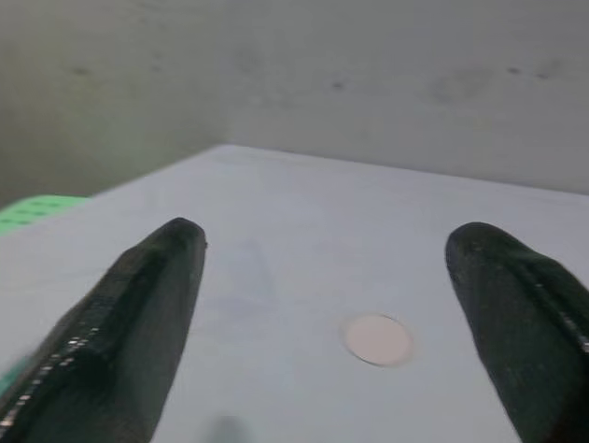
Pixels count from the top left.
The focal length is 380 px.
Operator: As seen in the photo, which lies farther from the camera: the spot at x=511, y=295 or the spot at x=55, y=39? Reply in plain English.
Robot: The spot at x=55, y=39 is deeper.
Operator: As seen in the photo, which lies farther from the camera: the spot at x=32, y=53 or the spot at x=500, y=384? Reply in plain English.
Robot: The spot at x=32, y=53 is deeper.
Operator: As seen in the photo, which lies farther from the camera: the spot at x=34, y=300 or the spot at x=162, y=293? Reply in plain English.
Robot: The spot at x=34, y=300 is deeper.
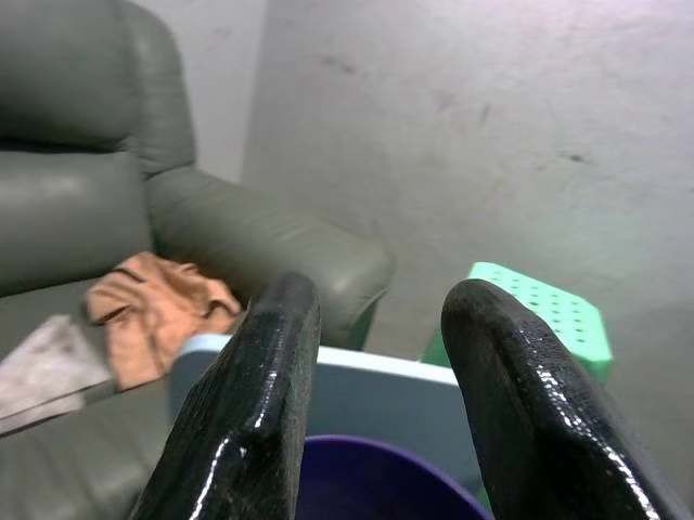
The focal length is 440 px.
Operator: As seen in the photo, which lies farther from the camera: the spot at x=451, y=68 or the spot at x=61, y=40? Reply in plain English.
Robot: The spot at x=451, y=68 is deeper.
